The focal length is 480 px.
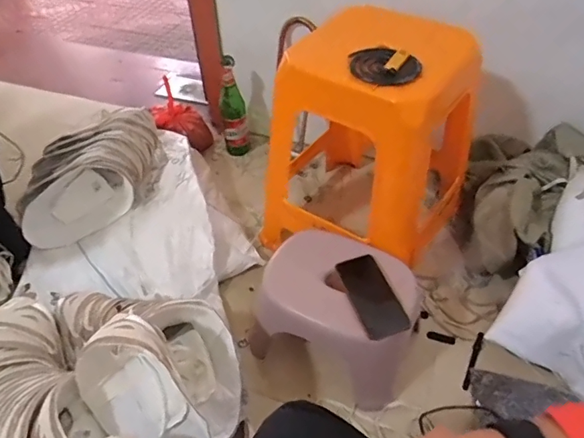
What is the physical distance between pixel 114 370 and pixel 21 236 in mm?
505

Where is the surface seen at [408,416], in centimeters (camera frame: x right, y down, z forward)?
(21.6, 36.8, 88.8)

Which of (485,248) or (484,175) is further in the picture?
(484,175)

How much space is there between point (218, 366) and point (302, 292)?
0.191m

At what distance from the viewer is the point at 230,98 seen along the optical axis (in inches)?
51.77

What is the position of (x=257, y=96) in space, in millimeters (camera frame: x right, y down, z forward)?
(-100, -357, 1388)

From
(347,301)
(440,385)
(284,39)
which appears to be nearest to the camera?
(347,301)

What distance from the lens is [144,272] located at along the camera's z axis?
104.0cm

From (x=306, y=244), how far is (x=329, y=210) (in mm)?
412

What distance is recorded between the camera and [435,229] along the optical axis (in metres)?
1.128

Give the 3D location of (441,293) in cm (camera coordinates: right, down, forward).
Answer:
(33.5, 16.8, 107.4)

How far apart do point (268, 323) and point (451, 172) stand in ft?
2.097

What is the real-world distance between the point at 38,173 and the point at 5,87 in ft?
2.272

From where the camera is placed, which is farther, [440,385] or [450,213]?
[450,213]

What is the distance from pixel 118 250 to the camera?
102.2 centimetres

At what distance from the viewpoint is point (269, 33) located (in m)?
1.246

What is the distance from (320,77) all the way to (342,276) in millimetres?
351

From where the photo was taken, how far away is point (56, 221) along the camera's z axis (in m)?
1.098

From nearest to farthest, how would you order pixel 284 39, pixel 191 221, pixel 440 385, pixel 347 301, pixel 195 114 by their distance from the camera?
pixel 347 301
pixel 440 385
pixel 191 221
pixel 284 39
pixel 195 114

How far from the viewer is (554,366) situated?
91.4 centimetres

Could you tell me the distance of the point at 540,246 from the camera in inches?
39.06

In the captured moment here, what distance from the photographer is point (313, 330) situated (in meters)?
0.818
